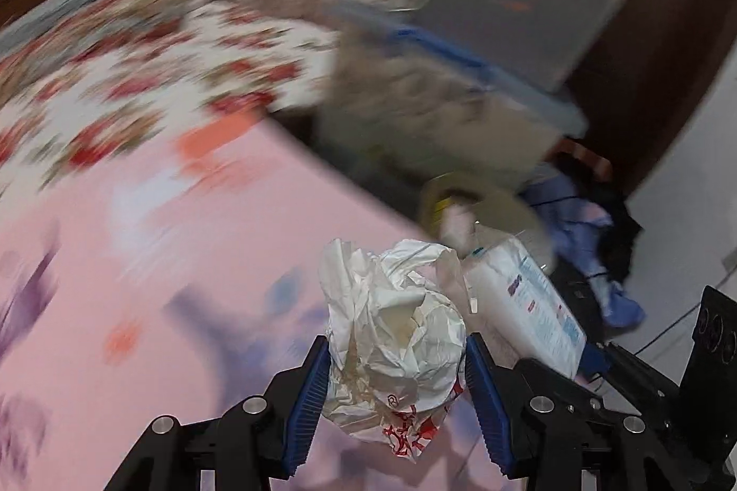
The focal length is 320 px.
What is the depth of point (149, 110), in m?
0.456
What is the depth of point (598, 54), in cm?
90.2
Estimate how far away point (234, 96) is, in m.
0.560
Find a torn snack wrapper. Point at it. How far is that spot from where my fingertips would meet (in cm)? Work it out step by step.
Where the fingertips would meet: pixel (398, 350), depth ≈ 13.1 cm
Torn snack wrapper: pixel (400, 358), depth ≈ 9.8 cm
Forward = object depth − fingertip depth = 9.8 − 13.1 = -3.3 cm
Right of the fingertips ≈ 0.1 cm
Down from the fingertips ≈ -0.6 cm
Straight-line distance = √(forward² + right² + down²) = √((-3.3)² + 0.1² + (-0.6)²) = 3.4 cm
